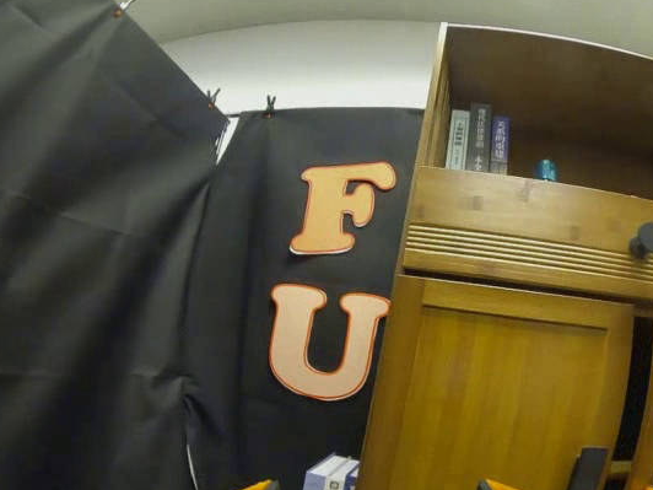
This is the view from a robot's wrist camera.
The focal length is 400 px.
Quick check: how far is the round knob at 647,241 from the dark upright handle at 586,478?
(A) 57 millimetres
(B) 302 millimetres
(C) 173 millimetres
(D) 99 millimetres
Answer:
(B)
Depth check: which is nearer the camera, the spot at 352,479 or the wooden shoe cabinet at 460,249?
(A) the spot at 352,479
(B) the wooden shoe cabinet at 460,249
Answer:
(B)
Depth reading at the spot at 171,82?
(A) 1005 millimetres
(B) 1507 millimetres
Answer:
(A)
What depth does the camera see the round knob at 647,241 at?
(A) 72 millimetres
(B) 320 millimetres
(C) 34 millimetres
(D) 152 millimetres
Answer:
(B)
